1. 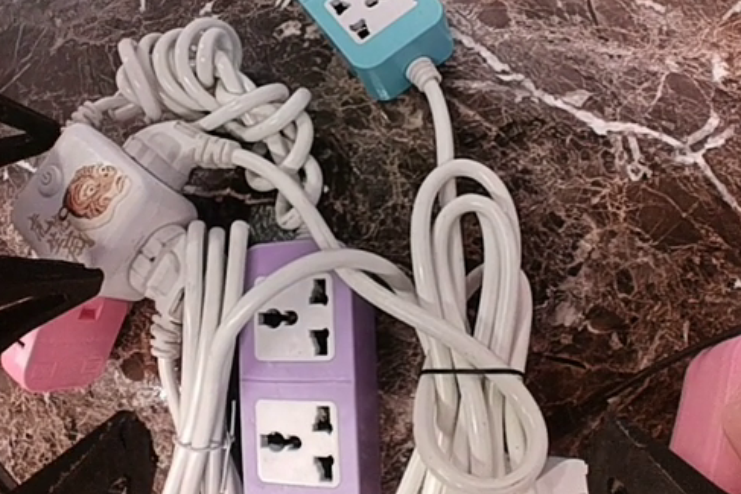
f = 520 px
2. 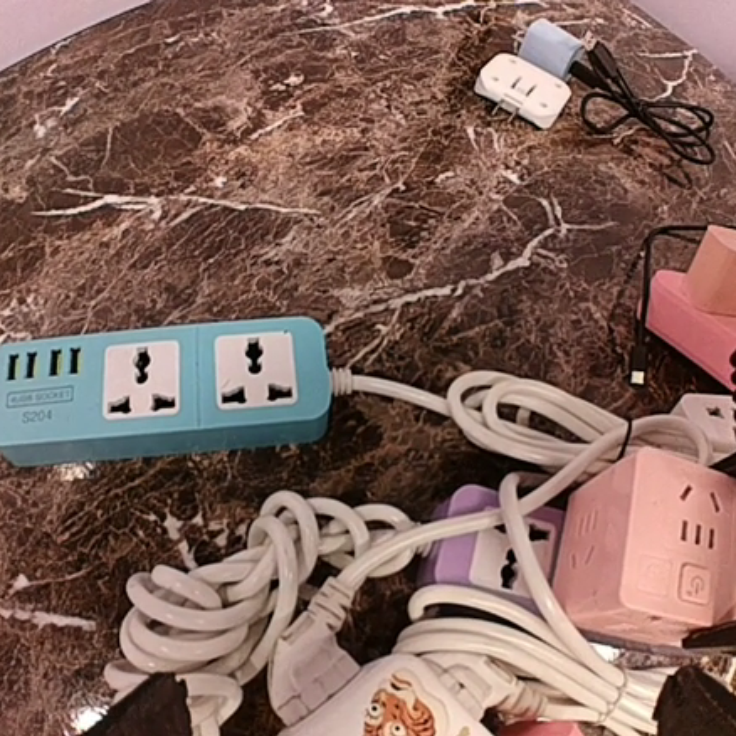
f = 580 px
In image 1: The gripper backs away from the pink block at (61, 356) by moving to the right.
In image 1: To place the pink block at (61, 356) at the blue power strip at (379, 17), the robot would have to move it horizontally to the right in the image.
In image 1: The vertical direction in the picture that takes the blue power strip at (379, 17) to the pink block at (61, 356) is down.
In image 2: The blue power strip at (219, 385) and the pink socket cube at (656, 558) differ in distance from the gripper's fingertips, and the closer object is the pink socket cube.
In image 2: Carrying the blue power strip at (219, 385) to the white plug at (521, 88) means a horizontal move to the right in the frame.
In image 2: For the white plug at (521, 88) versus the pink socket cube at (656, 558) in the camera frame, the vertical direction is up.
